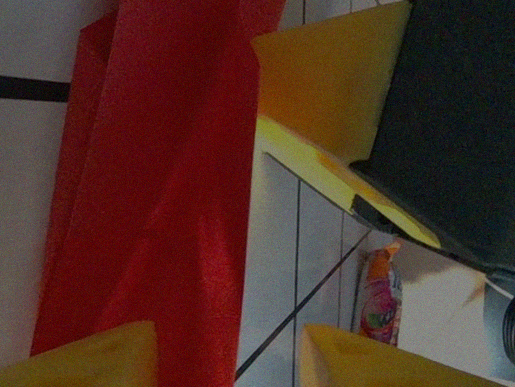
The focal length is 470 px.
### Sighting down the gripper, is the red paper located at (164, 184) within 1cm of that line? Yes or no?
No

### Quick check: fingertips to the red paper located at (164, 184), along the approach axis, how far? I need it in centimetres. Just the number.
3.9

